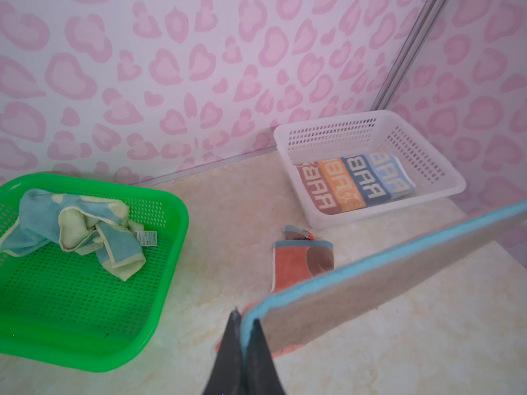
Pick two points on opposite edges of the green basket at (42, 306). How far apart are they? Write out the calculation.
Physical span ≈ 28.7 cm
Edge pixels: (37, 360), (72, 177)
Apparent span = √((72 - 37)² + (360 - 177)²) = 186 px
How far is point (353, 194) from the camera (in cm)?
51.4
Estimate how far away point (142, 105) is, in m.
0.45
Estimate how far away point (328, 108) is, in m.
0.66
